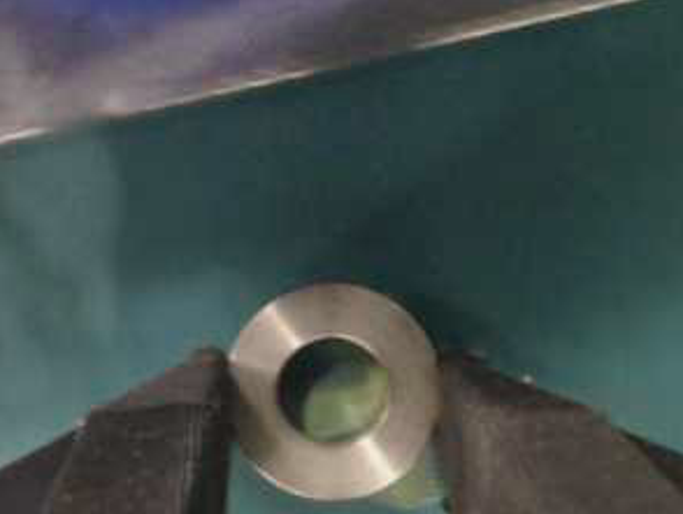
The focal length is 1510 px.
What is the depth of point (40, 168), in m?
0.16
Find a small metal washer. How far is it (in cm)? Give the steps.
Location: (361, 468)
Opposite edges: (328, 284), (345, 500)
Size in the image = sqrt((345 - 328)^2 + (500 - 284)^2) = 217 px
True size ≈ 2.2 cm
Depth = focal length * true size / size in the image = 1510 * 2.2 / 217 = 15.3 cm
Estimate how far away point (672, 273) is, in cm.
16.9
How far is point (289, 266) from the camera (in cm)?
16.7
